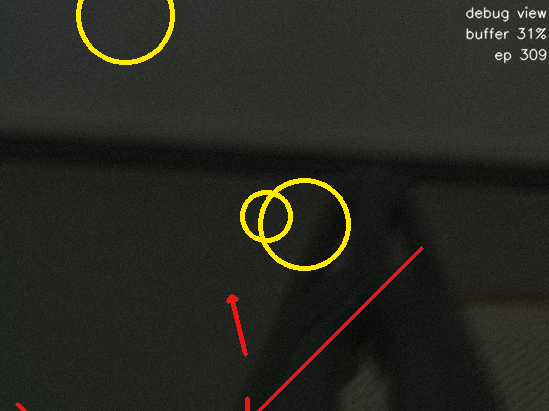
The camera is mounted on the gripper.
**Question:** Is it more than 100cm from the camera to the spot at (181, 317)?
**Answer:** No

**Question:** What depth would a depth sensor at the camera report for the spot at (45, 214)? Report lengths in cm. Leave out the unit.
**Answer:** 73

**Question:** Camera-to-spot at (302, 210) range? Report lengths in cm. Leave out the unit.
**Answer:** 76

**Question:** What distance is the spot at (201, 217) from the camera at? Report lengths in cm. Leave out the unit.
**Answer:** 74

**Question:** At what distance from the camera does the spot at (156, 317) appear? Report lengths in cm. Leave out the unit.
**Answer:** 64

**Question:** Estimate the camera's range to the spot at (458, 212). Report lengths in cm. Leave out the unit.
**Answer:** 77

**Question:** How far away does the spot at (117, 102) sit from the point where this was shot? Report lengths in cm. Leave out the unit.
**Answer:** 73

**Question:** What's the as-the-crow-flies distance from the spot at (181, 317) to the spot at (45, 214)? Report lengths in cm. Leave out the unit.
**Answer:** 20

